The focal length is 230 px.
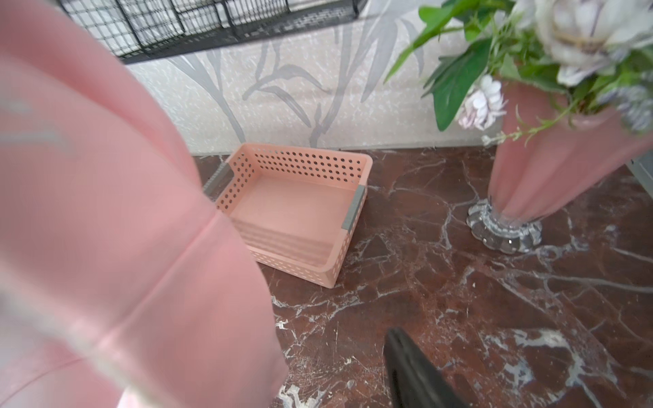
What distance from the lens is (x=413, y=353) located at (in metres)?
0.074

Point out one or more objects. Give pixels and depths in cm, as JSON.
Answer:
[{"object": "pink perforated basket", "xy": [300, 211], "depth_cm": 45.5}]

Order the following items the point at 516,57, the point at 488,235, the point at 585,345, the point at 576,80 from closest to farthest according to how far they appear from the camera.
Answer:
the point at 576,80 → the point at 516,57 → the point at 585,345 → the point at 488,235

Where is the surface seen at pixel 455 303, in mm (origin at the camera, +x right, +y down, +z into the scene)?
(184, 123, 308)

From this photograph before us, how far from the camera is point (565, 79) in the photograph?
137 millimetres

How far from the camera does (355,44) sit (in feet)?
1.378

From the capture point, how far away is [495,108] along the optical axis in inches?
6.83

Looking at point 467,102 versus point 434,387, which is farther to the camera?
point 467,102

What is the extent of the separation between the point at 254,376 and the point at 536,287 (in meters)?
0.377

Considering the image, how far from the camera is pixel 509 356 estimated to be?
26.4 cm

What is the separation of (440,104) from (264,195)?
391 millimetres

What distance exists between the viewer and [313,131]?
0.568 meters

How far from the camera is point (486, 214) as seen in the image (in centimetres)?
34.6

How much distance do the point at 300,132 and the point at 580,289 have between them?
0.549 m

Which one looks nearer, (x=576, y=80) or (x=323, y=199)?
(x=576, y=80)

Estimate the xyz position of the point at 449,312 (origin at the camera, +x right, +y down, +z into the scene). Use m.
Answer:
(0.173, 0.132, 0.303)

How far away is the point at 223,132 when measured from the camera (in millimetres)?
633

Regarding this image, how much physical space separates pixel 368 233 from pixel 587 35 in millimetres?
311
